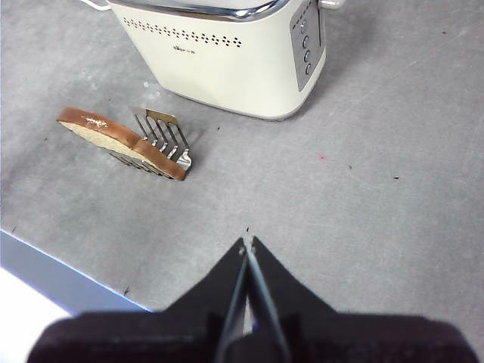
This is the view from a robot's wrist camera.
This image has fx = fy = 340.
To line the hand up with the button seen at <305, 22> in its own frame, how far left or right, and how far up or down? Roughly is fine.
Right 6 centimetres and up 10 centimetres
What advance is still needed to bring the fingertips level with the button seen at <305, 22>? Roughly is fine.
Approximately 31 centimetres
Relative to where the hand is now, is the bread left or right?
Left
